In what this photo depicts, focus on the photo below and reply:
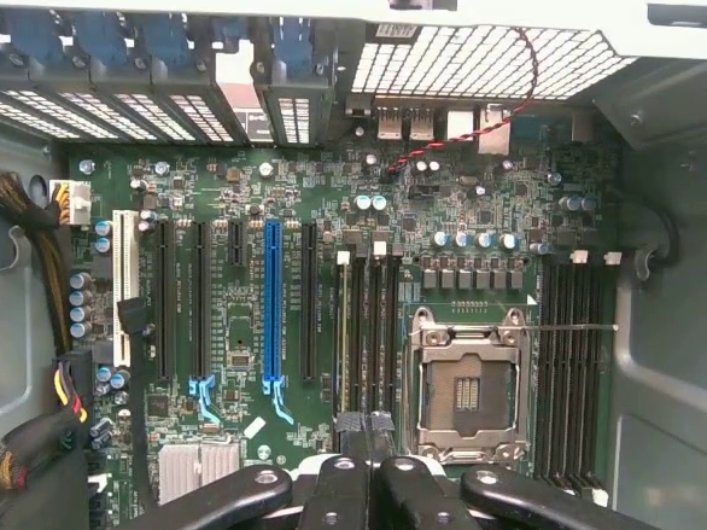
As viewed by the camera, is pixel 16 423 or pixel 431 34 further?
pixel 16 423

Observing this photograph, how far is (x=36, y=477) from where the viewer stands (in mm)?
209

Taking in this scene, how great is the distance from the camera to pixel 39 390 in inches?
9.66

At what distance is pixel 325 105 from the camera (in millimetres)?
189

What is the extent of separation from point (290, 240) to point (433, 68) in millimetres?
123

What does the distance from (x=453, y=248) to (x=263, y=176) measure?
0.386 feet

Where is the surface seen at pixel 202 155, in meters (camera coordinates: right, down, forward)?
(-0.086, -0.062, 0.267)

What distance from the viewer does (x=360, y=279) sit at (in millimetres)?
272

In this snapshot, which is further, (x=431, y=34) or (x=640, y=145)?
(x=640, y=145)

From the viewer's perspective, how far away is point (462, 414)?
0.28 metres

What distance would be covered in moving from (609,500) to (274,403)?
214 mm

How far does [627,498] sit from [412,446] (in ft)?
0.43

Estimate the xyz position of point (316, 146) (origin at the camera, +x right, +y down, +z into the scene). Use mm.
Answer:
(-21, -67, 270)

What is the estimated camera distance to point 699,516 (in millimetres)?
233

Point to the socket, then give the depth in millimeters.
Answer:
[468, 384], 285 millimeters

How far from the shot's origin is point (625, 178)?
286 millimetres

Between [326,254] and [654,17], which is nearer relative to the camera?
[654,17]

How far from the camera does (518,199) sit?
0.28 m
